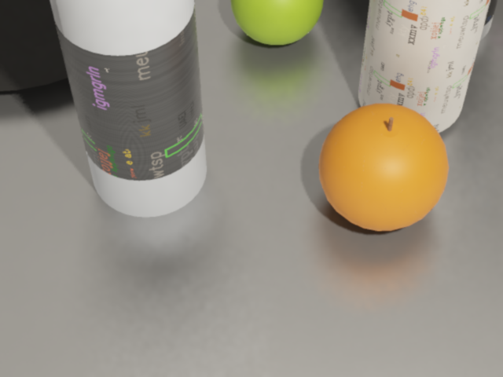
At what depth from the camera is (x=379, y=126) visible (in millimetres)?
568

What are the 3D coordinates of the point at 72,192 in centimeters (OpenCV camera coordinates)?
(-11.7, 0.3, 63.1)

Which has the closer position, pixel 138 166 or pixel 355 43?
pixel 138 166

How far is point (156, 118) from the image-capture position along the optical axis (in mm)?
543

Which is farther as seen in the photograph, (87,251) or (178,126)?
(87,251)

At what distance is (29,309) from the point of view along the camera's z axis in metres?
0.580

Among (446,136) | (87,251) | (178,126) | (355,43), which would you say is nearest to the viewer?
(178,126)

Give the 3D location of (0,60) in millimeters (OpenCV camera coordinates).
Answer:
(-179, -91, 687)

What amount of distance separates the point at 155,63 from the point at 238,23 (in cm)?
19.4

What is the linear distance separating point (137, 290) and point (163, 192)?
0.207 ft

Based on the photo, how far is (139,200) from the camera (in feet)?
1.982

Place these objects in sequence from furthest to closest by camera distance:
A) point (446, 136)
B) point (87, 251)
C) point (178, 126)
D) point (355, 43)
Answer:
1. point (355, 43)
2. point (446, 136)
3. point (87, 251)
4. point (178, 126)

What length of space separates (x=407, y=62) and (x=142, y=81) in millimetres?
174

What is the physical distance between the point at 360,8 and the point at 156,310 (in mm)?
293

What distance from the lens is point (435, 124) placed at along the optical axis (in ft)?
2.100

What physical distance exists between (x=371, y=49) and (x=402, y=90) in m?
0.033

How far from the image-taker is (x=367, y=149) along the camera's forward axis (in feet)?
1.842

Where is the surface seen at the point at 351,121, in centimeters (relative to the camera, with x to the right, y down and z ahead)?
(6.0, -4.0, 57.8)

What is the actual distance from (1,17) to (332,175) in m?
0.301

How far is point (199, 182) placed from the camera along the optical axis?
0.624m

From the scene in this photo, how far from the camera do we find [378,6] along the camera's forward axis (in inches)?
22.86

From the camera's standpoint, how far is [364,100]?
653 millimetres
